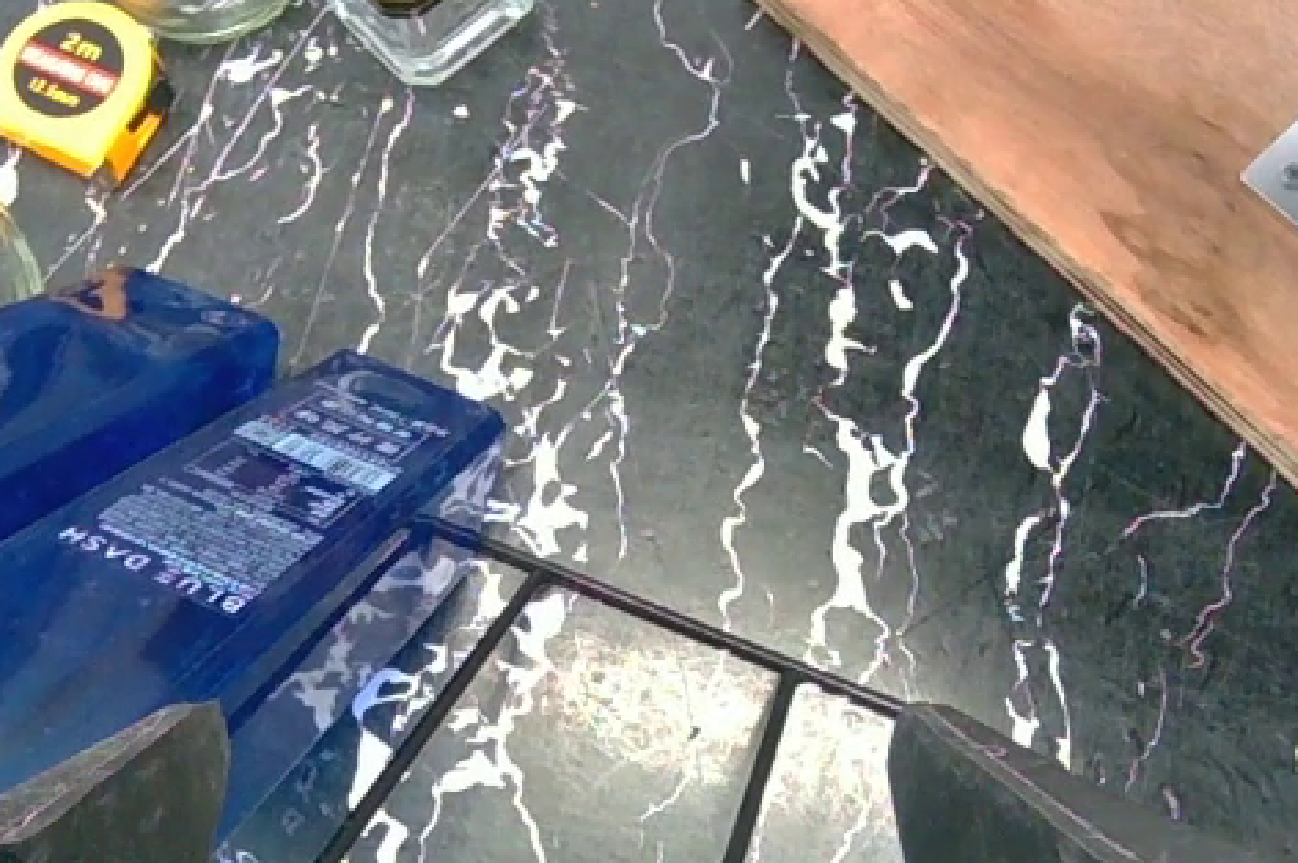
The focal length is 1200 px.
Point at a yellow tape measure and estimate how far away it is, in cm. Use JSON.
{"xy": [70, 97], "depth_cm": 40.9}
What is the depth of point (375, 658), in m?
0.335
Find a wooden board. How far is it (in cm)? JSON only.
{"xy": [1090, 42], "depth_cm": 40.2}
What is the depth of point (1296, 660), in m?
0.365
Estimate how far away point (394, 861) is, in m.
0.366
